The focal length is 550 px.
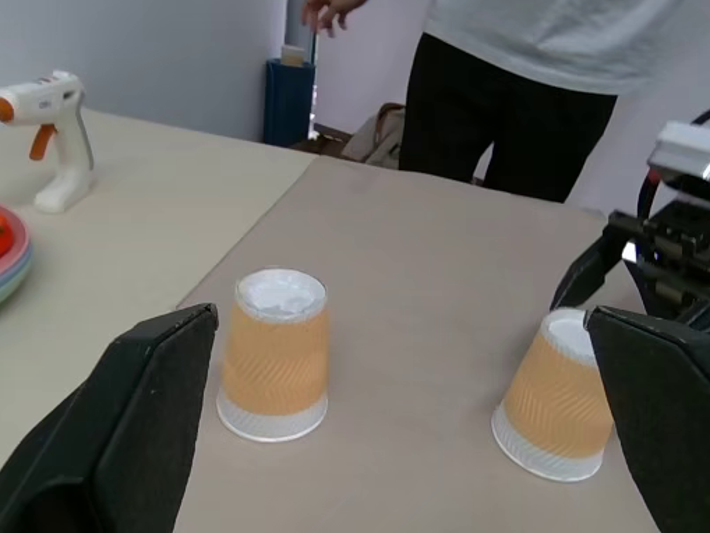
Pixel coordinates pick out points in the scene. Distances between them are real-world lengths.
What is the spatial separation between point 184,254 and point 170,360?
0.46m

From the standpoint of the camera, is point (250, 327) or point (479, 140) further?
point (479, 140)

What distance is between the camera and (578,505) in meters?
0.31

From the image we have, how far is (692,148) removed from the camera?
298 millimetres

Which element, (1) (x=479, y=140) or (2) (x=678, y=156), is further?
(1) (x=479, y=140)

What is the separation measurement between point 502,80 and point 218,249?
1.797ft

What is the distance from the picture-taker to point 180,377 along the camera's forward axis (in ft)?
0.27

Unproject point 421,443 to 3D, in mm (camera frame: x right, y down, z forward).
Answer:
(42, 111, 341)

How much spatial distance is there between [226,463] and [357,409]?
0.305 ft

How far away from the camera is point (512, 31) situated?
2.684 feet

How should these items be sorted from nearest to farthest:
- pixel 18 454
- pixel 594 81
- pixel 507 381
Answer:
pixel 18 454
pixel 507 381
pixel 594 81

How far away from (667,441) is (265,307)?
0.25m

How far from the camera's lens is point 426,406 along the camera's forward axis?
37.1 cm

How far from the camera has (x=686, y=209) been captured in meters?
0.33

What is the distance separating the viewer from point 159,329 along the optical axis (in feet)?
0.27

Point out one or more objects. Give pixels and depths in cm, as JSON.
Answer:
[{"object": "person", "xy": [536, 50], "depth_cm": 81.7}]

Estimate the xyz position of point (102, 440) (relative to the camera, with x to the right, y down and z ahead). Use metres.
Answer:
(-0.028, 0.019, 0.060)

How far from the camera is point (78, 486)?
57mm
